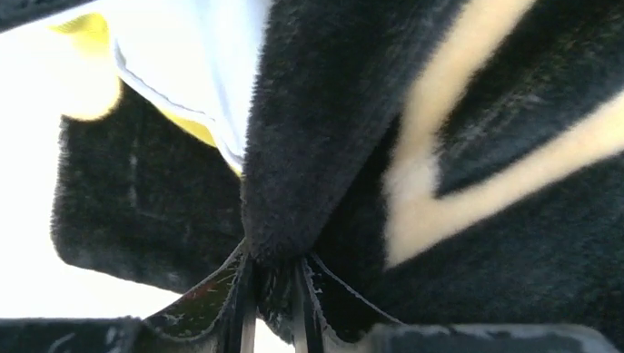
### What is the Euclidean distance between the spot at pixel <495, 147> and the spot at pixel <487, 77>? Give it in inches. Use a full sentence.
The 3D distance between the spot at pixel <495, 147> and the spot at pixel <487, 77> comes to 0.9 inches.

### Which of these two is further from the camera: the spot at pixel <3, 162>, the spot at pixel <466, 11>? Use a full sentence.
Between the spot at pixel <3, 162> and the spot at pixel <466, 11>, the more distant from the lens is the spot at pixel <3, 162>.

### closer one? the spot at pixel <495, 147> / the spot at pixel <303, 82>
Use a full sentence.
Of the spot at pixel <495, 147> and the spot at pixel <303, 82>, the lower depth value goes to the spot at pixel <303, 82>.

